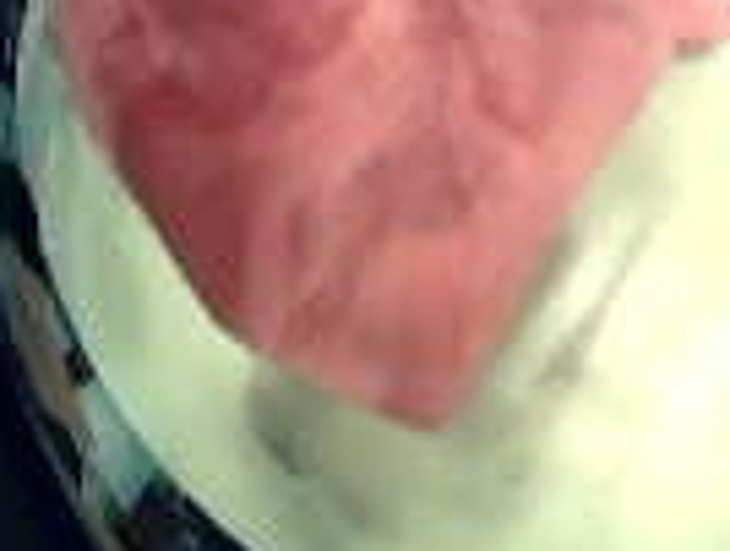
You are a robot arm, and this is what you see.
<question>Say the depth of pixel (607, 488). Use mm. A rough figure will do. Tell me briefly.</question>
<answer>The camera is 217 millimetres from pixel (607, 488).</answer>
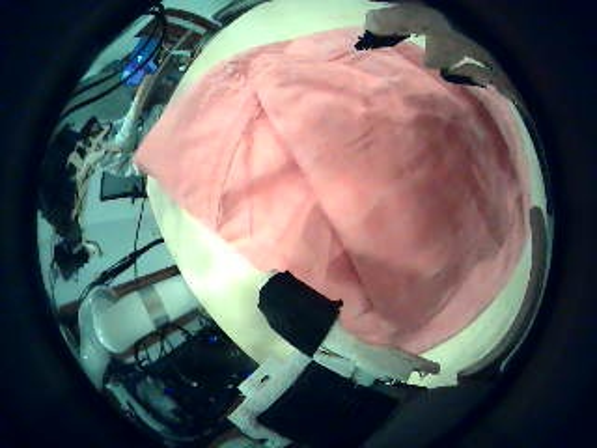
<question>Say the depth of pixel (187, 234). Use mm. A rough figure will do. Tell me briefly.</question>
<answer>The camera is 210 millimetres from pixel (187, 234).</answer>
